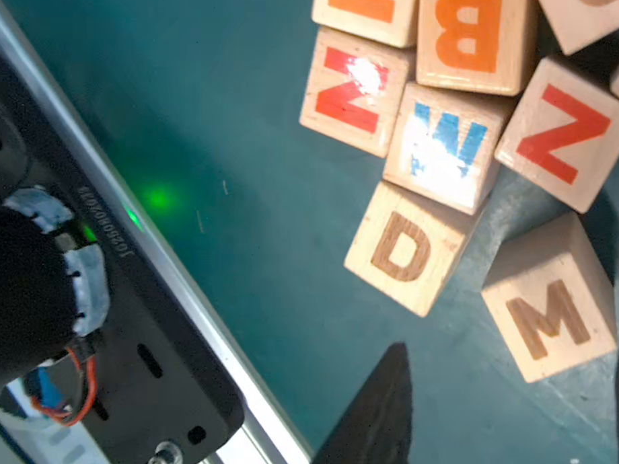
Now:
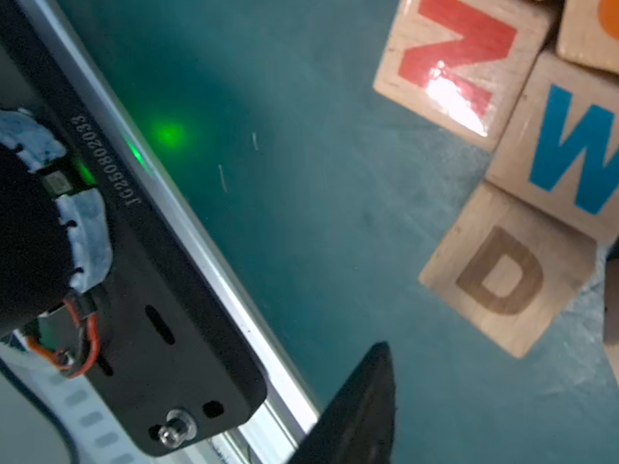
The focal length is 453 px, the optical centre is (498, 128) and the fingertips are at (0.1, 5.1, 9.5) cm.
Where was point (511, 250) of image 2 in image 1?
[405, 229]
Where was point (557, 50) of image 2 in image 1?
[416, 79]
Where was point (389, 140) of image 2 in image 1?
[329, 171]
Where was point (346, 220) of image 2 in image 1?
[300, 244]
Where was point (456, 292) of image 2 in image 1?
[372, 270]
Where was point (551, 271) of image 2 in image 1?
[435, 239]
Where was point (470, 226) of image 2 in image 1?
[376, 215]
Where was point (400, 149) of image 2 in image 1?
[338, 178]
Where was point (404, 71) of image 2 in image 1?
[319, 107]
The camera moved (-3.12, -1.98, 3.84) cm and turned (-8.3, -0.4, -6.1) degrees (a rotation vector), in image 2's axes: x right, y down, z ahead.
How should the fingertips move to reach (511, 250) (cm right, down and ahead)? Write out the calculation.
Same point in image 1: (405, 229)
Lens distortion: small
With the camera's turn undone = (405, 229) rotated by (8.3, 0.4, 6.1) degrees = (404, 152)
Disparity in x = 404 - 511 = -107 px
Pixels from centre = 404 - 498 = -94 px
Depth = (focal length × move right - pixels from centre × move ahead) / disparity = (453 × (-3.12) - (-94) × 3.84) / (-107) = (-1413.36 - (-360.96)) / (-107) = -1052.4 / (-107) = 9.8 cm
Right of the camera = (x - centre x) × depth / focal length = (511 - 498) × 9.8 / 453 = 0.3 cm
Down from the camera = (y - centre y) × depth / focal length = (250 - 128) × 9.8 / 453 = 2.6 cm
From the fingertips = (right, down, depth) - fingertips = (0.3, 2.6, 9.8) - (0.1, 5.1, 9.5) = (0.2, -2.5, 0.3) cm
Would closing now pinch that exact spot? no
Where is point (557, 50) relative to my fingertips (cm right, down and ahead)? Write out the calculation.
Same point in image 1: (416, 79)
Lens distortion: small
With the camera's turn undone = (416, 79) rotated by (8.3, 0.4, 6.1) degrees = (426, 3)
Disparity in x = 426 - 557 = -131 px
Pixels from centre = 426 - 498 = -72 px
Depth = (focal length × move right - pixels from centre × move ahead) / disparity = (453 × (-3.12) - (-72) × 3.84) / (-131) = (-1413.36 - (-276.48)) / (-131) = -1136.88 / (-131) = 8.7 cm
Right of the camera = (x - centre x) × depth / focal length = (557 - 498) × 8.7 / 453 = 1.1 cm
Down from the camera = (y - centre y) × depth / focal length = (50 - 128) × 8.7 / 453 = -1.5 cm
From the fingertips = (right, down, depth) - fingertips = (1.1, -1.5, 8.7) - (0.1, 5.1, 9.5) = (1.0, -6.6, -0.8) cm
Would closing now pinch that exact spot? no
